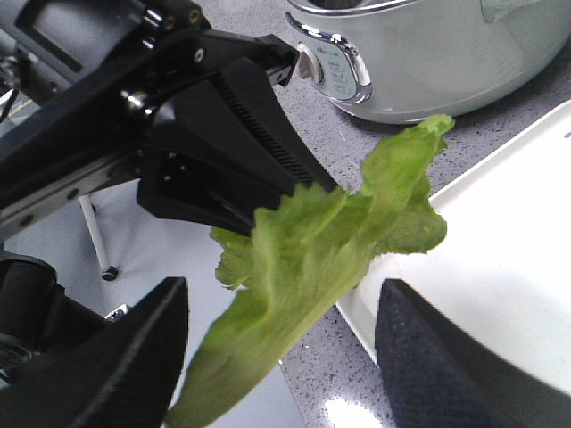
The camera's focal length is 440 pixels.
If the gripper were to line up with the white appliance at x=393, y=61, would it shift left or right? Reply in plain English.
Confirmed: right.
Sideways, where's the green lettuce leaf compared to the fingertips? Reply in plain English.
My estimate is 0.007 meters right.
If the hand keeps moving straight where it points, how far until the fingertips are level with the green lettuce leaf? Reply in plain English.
About 0.012 meters.
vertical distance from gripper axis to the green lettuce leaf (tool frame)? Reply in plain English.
Just 0.012 meters up.
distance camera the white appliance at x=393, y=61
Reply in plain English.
About 0.340 meters from the camera.
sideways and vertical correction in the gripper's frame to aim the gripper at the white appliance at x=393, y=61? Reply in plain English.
Shift 0.085 meters right and 0.047 meters up.
